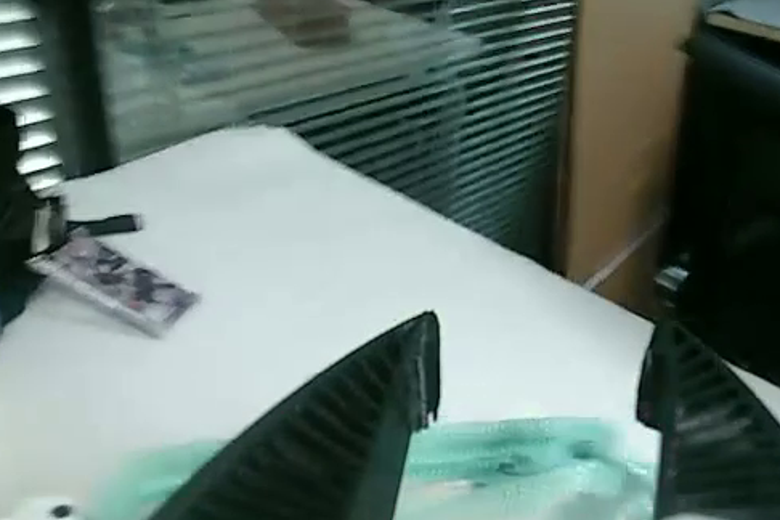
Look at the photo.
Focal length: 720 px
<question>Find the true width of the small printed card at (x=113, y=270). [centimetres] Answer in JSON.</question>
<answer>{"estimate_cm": 4.3}</answer>
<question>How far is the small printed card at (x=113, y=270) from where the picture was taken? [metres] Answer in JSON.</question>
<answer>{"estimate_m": 0.501}</answer>
